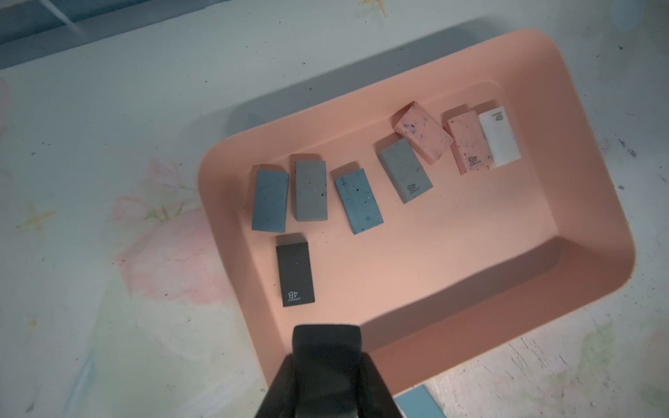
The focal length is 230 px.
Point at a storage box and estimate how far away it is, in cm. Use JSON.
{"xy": [452, 260], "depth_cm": 19.6}
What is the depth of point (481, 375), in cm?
19.5
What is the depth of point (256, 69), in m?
0.195
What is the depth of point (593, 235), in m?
0.181
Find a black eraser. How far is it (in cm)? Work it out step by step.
Location: (295, 275)
Opposite edges: (279, 276), (311, 272)
Apparent size = √((311 − 279)² + (276 − 272)²) = 32 px
Actual size ≈ 2.5 cm
Distance from the camera = focal length × actual size / apparent size = 230 × 2.5 / 32 = 18.0 cm
